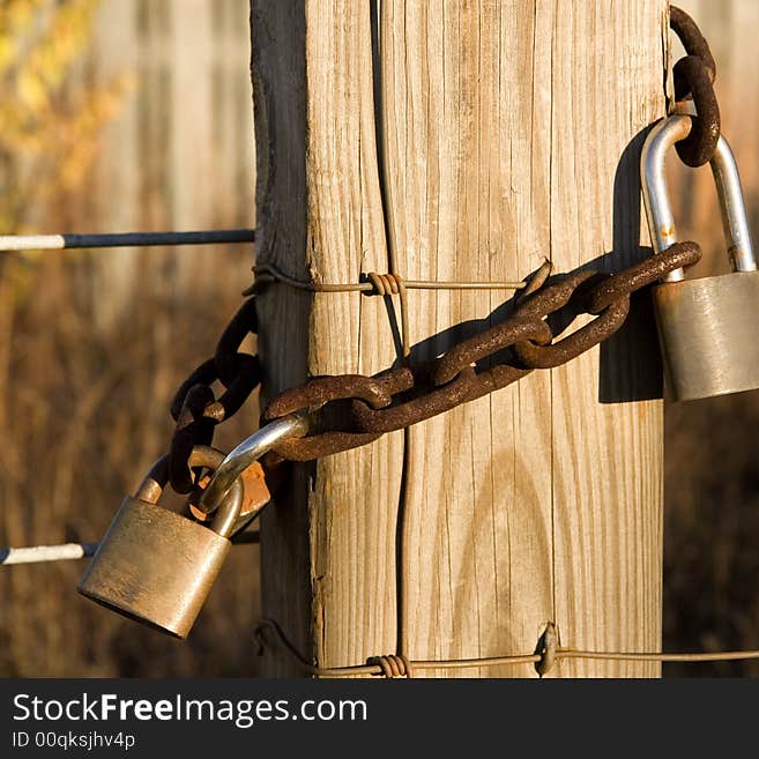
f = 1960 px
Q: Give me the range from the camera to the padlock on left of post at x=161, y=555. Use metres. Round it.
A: It's about 0.72 m away.
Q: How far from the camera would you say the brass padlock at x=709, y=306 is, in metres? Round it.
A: Somewhere near 0.73 m.
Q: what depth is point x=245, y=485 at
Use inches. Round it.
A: Close to 29 in.
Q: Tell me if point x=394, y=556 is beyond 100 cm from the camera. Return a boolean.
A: false
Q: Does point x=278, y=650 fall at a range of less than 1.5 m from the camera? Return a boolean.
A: true
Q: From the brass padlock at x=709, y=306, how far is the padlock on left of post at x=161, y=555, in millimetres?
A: Approximately 223 mm.
